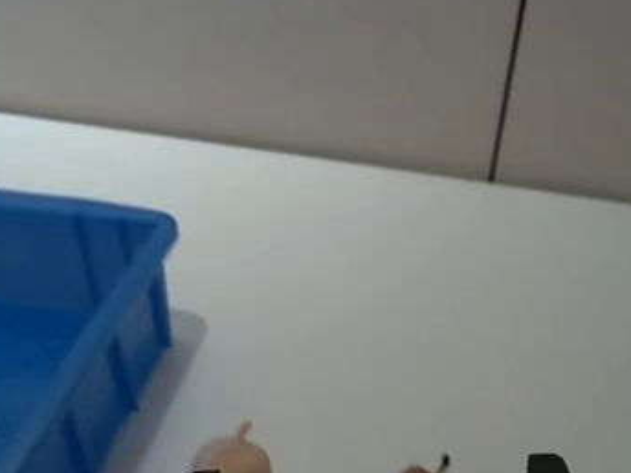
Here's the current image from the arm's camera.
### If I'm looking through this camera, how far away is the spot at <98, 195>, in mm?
about 513 mm

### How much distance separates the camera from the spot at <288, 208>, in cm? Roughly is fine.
about 50 cm

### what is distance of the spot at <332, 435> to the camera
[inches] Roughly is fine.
about 13 in

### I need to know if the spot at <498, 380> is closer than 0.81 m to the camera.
yes

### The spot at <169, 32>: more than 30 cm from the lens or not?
yes

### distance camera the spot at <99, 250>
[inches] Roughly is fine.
about 15 in

